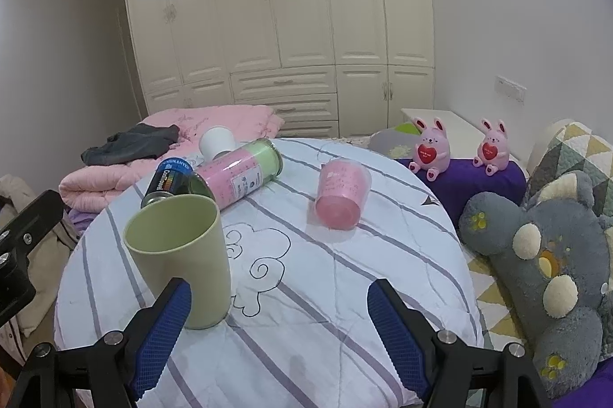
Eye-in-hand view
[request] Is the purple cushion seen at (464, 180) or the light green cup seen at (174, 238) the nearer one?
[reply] Pretty sure it's the light green cup.
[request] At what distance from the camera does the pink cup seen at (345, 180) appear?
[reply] 12.2 inches, roughly.
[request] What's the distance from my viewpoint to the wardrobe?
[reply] About 61.7 inches from the camera.
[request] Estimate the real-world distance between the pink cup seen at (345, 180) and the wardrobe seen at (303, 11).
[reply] approx 73.7 inches
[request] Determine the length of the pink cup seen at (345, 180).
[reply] It comes to about 3.4 inches.
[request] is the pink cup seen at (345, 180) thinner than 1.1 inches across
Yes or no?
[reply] No
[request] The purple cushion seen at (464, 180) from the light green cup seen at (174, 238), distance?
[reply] Roughly 29.7 inches in a straight line.
